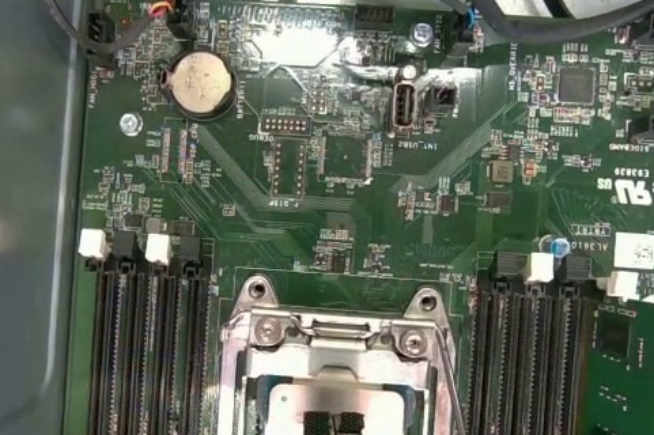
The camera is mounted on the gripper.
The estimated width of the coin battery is 0.8 inches.
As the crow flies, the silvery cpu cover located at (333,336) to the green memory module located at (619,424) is 3.4 inches.
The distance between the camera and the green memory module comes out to 6.0 inches.
